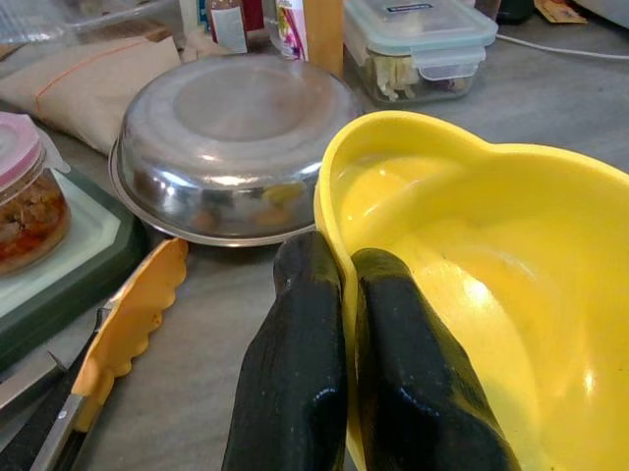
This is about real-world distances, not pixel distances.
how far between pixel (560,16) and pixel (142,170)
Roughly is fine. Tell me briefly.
Roughly 51 centimetres in a straight line.
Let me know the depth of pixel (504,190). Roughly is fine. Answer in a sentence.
I'd say 13 centimetres.
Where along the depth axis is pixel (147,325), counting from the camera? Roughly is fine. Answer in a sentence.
It's about 20 centimetres away.
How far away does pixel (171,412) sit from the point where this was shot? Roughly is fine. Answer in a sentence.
The depth is 17 centimetres.
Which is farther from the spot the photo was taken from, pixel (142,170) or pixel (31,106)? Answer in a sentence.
That's pixel (31,106).
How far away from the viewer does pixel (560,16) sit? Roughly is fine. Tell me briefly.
Estimated at 47 centimetres.
